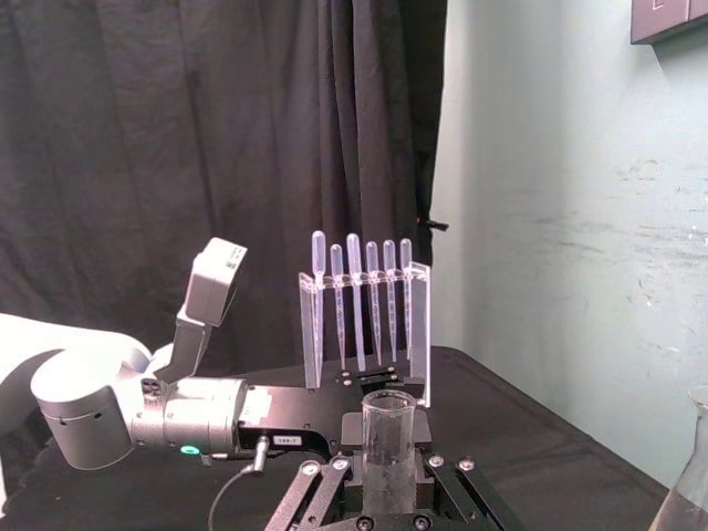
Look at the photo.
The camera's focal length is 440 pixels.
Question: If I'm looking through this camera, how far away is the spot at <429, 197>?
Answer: Around 1231 mm.

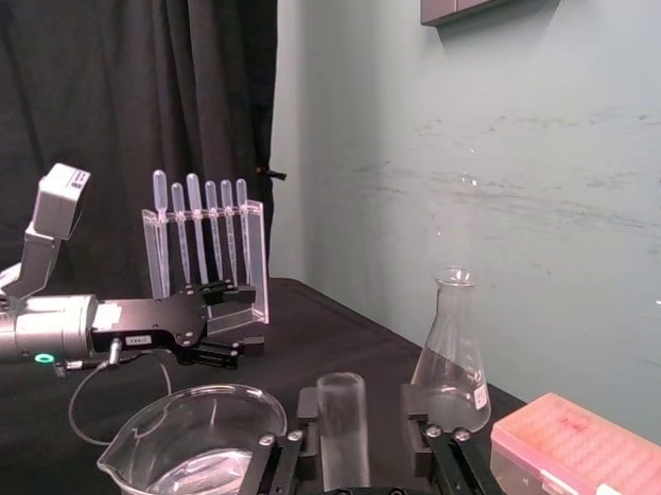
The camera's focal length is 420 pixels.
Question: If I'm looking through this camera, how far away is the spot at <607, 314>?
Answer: Around 630 mm.

